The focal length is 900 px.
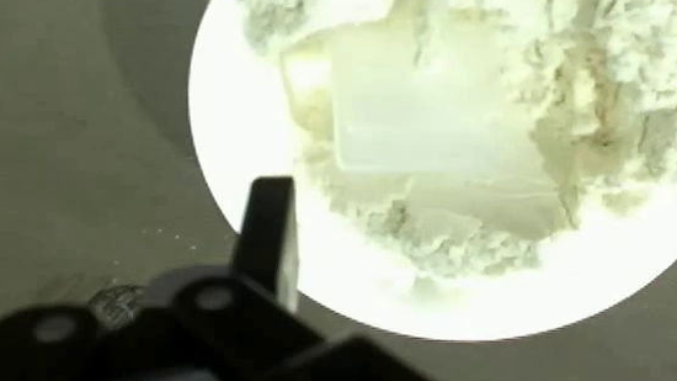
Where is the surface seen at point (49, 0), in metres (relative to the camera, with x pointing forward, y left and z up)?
(0.330, 0.105, 0.069)

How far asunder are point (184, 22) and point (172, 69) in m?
0.02

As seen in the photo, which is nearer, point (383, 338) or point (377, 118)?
point (377, 118)

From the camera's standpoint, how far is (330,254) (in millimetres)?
295

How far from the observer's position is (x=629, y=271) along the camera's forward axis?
28.4 centimetres

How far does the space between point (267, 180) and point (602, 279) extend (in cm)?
16.6

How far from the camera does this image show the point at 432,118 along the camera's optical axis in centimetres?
26.8

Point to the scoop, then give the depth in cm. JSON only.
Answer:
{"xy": [403, 101], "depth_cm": 26.6}

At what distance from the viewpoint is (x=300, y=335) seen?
0.11m

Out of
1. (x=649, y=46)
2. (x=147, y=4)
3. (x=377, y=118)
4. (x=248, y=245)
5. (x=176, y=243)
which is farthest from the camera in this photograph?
(x=176, y=243)

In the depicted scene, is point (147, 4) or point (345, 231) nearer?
point (345, 231)

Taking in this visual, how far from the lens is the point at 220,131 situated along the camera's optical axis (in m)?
0.28

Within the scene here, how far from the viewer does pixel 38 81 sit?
0.35 meters

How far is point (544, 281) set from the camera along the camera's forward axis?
0.945ft

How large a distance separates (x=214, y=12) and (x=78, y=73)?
11.0 centimetres

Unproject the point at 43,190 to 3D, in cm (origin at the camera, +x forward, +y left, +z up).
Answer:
(37.5, 12.0, 0.1)

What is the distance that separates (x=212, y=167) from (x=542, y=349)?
18.6cm

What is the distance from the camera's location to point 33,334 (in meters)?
0.11
